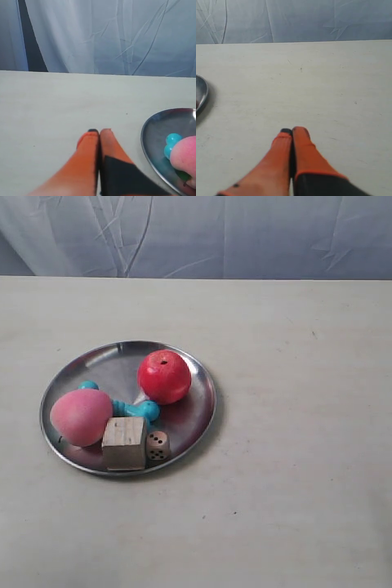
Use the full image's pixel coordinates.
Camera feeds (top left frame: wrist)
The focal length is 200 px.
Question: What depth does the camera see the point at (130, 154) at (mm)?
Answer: 367

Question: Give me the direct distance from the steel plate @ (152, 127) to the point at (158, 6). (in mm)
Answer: 490

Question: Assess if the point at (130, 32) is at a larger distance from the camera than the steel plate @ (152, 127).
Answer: Yes

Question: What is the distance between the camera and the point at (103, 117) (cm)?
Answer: 46.6

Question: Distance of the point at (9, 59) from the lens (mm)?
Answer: 864

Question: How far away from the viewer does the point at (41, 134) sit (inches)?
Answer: 16.1

